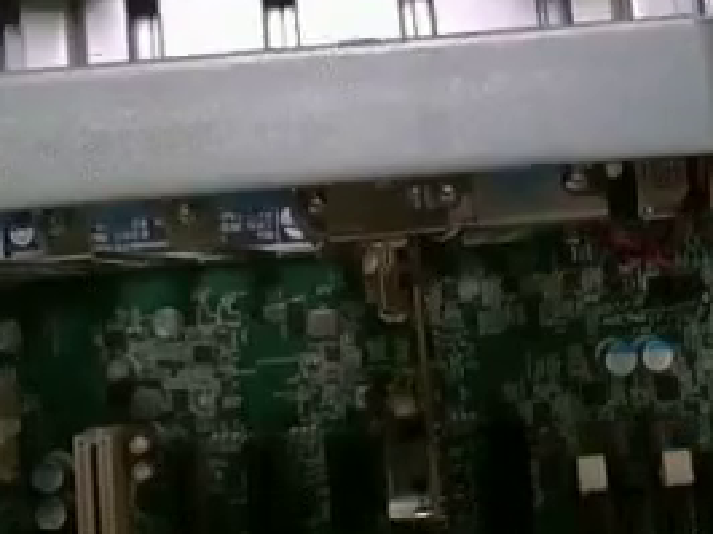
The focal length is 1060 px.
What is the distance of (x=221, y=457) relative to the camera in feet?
0.905

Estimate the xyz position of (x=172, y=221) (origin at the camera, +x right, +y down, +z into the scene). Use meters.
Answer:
(-0.029, -0.007, 0.165)

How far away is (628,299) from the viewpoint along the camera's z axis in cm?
27.6

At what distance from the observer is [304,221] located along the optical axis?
168mm

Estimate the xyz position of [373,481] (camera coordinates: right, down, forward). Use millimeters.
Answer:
(4, 54, 275)

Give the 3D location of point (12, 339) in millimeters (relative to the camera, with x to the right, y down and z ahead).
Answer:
(-89, 18, 277)

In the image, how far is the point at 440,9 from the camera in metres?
0.299

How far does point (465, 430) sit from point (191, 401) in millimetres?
71

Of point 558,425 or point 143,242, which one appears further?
point 558,425

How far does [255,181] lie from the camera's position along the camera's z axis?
0.409ft

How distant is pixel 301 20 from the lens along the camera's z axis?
0.984 feet

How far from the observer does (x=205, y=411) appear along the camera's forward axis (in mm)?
277

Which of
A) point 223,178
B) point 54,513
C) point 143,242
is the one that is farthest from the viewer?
point 54,513

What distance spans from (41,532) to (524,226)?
0.164m

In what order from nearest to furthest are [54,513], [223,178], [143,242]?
[223,178], [143,242], [54,513]

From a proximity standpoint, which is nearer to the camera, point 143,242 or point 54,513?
point 143,242

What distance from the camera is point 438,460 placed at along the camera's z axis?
0.888 ft

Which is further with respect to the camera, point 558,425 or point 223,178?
point 558,425

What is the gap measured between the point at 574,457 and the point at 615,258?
0.052 meters

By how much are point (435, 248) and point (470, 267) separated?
0.010 m

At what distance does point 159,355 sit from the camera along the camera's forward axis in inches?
10.93

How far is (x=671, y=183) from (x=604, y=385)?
55mm

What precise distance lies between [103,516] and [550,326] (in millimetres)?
122
